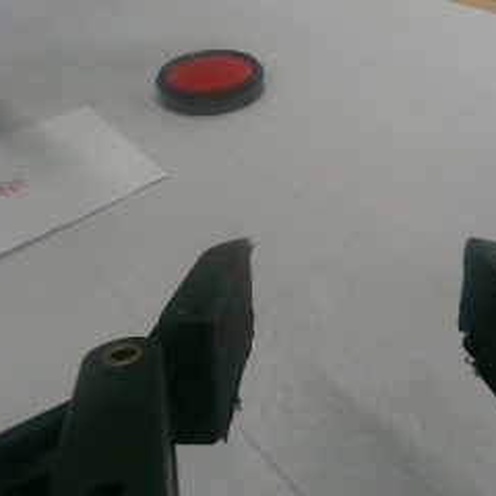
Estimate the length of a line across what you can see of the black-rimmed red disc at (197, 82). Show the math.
Real span ≈ 6.8 cm
Endpoints: (156, 82), (263, 82)
Span in the image = 263 - 156 = 107 px
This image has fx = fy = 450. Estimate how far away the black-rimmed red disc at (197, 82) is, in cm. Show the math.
Depth = focal length · real span / span in the image = 450 · 6.8 / 107 = 28.6 cm
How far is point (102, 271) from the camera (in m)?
0.186
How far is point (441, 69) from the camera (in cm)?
31.4
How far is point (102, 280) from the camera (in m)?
0.183
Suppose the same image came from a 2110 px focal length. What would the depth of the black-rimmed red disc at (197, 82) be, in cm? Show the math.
Depth = focal length · real span / span in the image = 2110 · 6.8 / 107 = 134.1 cm
